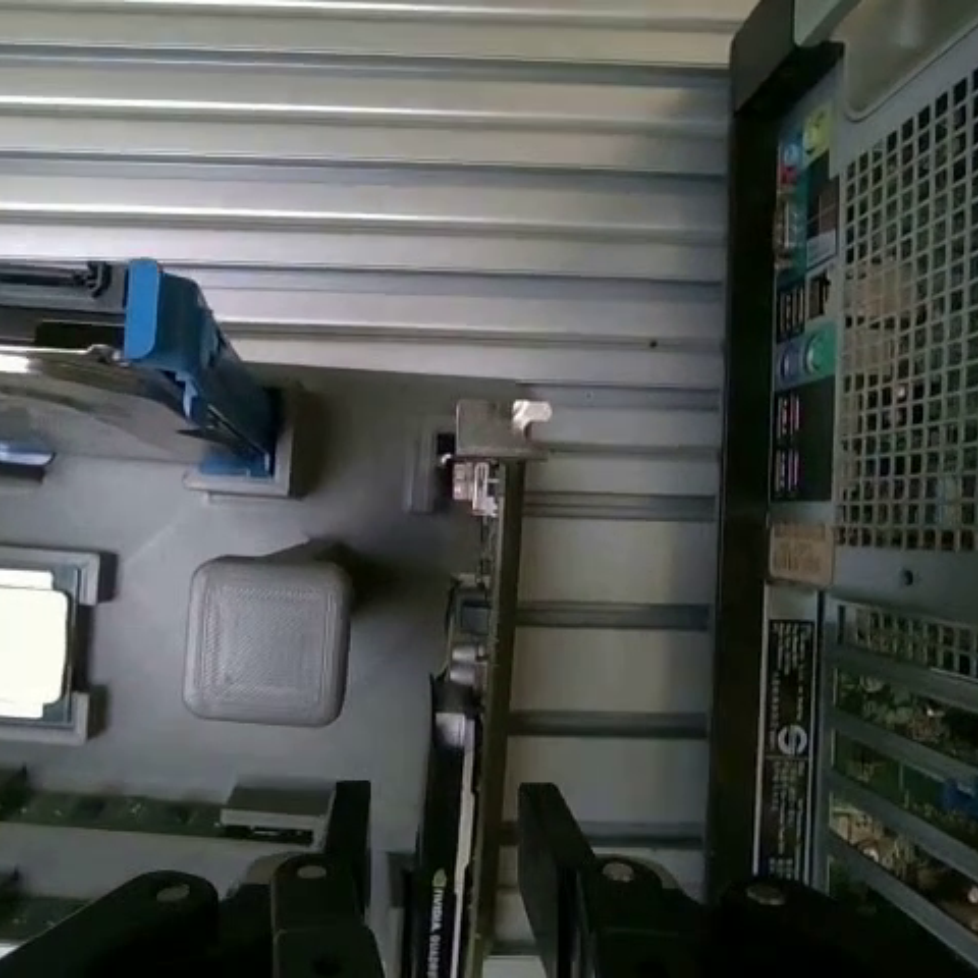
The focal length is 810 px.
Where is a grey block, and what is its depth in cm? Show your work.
Location: (265, 638)
Edge pixels: (264, 725), (272, 554)
Size in pixels = sqrt((272 - 264)**2 + (725 - 554)**2) = 171 px
Actual size ~ 3.1 cm
Distance from the camera = focal length * actual size / size in pixels = 810 * 3.1 / 171 = 14.7 cm
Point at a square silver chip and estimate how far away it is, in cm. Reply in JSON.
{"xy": [7, 638], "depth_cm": 26.8}
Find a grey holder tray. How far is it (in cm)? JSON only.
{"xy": [141, 510], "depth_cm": 28.5}
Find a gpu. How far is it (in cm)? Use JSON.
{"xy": [471, 673], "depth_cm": 21.6}
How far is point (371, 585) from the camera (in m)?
0.285
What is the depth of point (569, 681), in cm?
29.0
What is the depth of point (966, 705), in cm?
19.5
